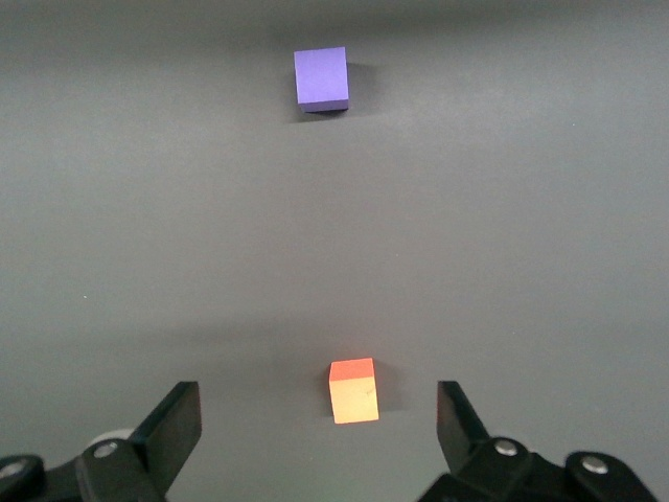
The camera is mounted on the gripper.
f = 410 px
Q: Check whether the distance from the camera to the surface at 640,131 is below 1000 millimeters. (Y/N)
A: Y
Q: Checking: how far is the surface at 530,59 from my camera right now? Answer in a sentence.
A: The depth is 523 millimeters.
Q: The surface at 532,233 is how far from the camera? Answer in a sentence.
A: It's 558 millimeters away.
Q: Along the viewing direction, how far away is the surface at 592,27? Answer in a sentence.
A: The surface at 592,27 sits about 514 millimeters away.
Q: Less than 1000 millimeters from the camera: is that where the surface at 531,398 is? (Y/N)
A: Y
Q: I need to know: is the surface at 85,67 over 270 millimeters from the camera? (Y/N)
A: Y
Q: What's the z-distance of the surface at 498,198 from the camera? Answer in a sentence.
A: The depth is 552 millimeters.
